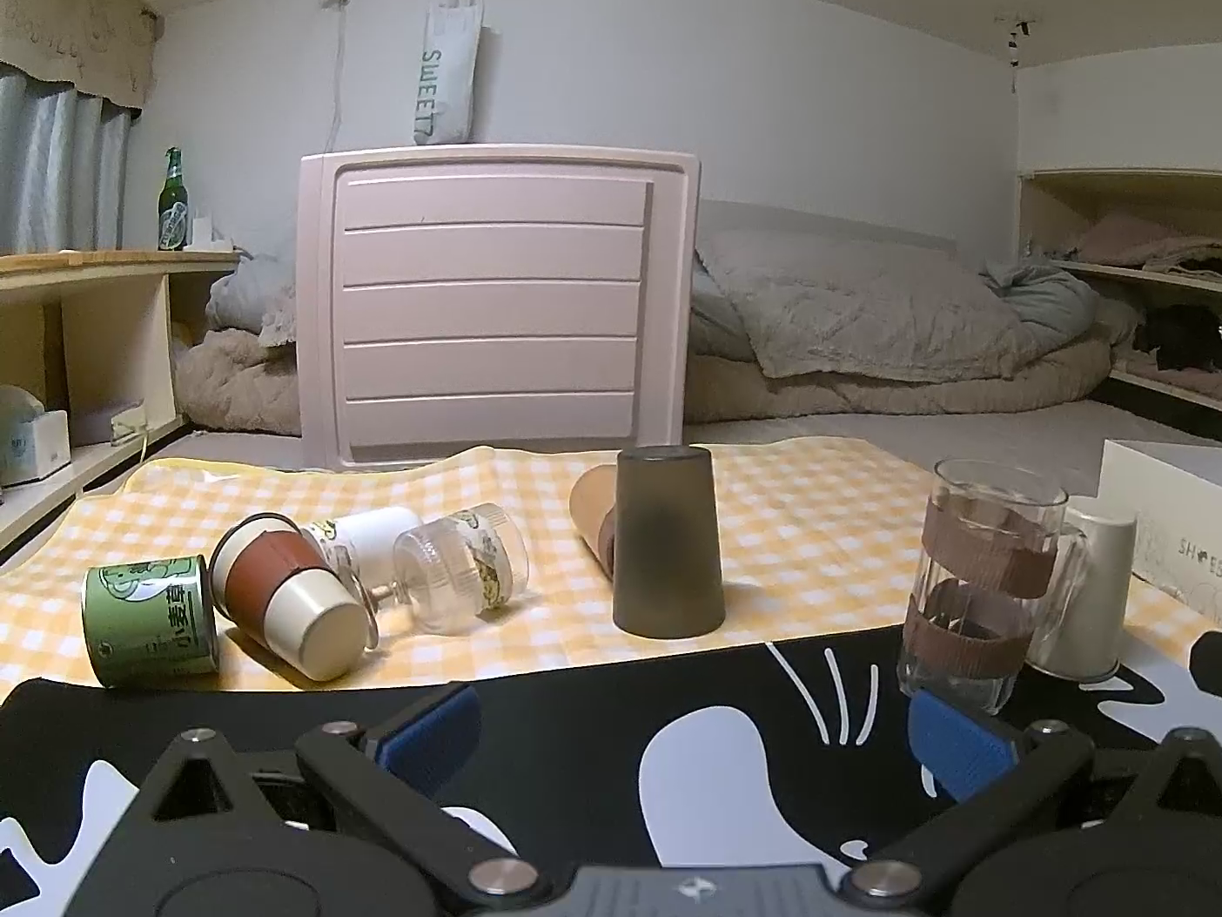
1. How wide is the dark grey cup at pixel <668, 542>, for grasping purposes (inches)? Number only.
2.6
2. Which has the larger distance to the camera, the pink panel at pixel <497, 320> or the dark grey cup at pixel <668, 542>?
pink panel
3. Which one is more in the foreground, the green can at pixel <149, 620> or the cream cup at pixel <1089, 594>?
green can
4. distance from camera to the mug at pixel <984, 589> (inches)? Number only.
12.0
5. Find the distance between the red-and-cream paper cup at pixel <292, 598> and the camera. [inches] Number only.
13.0
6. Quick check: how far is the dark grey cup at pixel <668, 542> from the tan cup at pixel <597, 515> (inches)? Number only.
4.6
